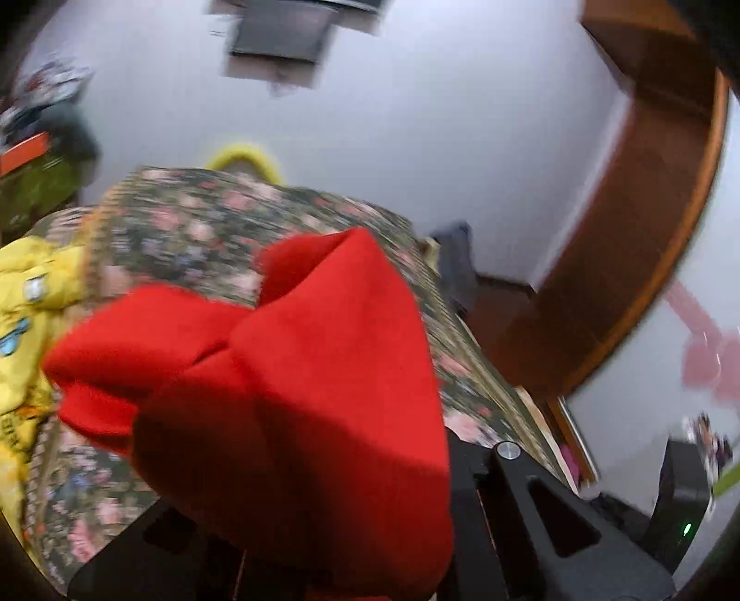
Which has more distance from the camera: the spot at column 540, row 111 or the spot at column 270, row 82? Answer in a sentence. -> Between the spot at column 270, row 82 and the spot at column 540, row 111, the one lying at greater depth is the spot at column 540, row 111.
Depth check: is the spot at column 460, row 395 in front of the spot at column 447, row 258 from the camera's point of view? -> yes
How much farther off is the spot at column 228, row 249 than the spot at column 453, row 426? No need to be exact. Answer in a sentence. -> Taking the spot at column 453, row 426 as the reference, the spot at column 228, row 249 is farther away by 14 cm.
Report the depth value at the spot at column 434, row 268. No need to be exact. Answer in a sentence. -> The distance between the lens and the spot at column 434, row 268 is 141 cm.
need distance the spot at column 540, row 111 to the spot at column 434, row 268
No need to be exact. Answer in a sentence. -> The spot at column 540, row 111 and the spot at column 434, row 268 sit about 110 cm from each other.
